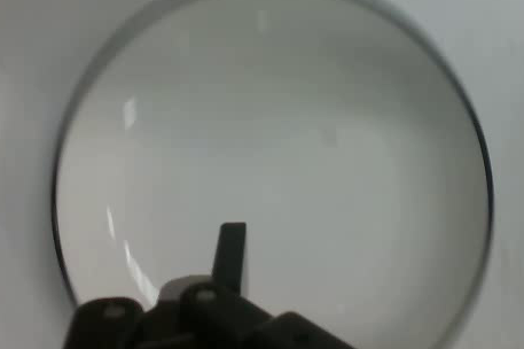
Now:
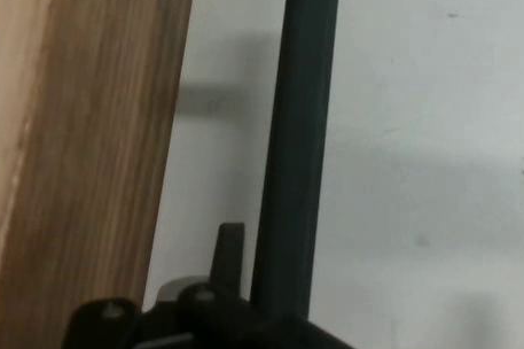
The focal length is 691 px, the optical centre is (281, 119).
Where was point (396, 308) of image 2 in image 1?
out of view
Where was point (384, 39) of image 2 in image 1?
out of view
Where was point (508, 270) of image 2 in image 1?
out of view
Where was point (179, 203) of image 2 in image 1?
out of view
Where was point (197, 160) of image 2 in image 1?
out of view
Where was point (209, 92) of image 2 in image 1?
out of view
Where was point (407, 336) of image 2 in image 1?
out of view
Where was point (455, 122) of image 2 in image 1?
out of view
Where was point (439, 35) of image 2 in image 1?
out of view
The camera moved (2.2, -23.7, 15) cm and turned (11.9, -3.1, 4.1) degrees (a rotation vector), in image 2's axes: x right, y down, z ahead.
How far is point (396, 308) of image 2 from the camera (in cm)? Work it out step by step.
Match in image 1: out of view, so can't triangulate
Depth by eye ≈ 24.5 cm
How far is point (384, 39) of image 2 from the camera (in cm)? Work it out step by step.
Match in image 1: out of view, so can't triangulate
Depth by eye ≈ 27.5 cm
